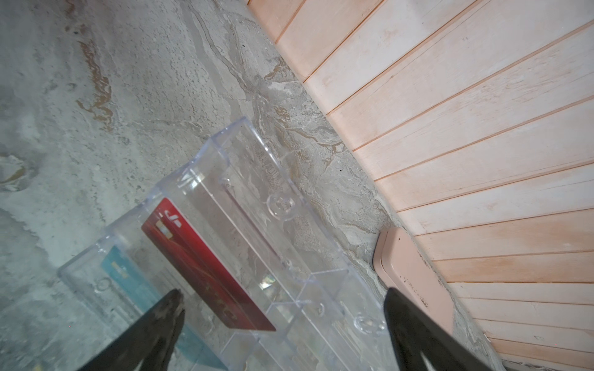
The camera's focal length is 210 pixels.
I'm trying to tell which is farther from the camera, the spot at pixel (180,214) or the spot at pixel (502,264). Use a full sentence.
Of the two, the spot at pixel (180,214) and the spot at pixel (502,264), the farther is the spot at pixel (502,264).

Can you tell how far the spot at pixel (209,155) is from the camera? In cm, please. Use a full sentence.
The distance between the lens and the spot at pixel (209,155) is 19.5 cm.

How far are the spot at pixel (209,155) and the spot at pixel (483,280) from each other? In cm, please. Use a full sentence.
From the spot at pixel (209,155) to the spot at pixel (483,280) it is 54.3 cm.

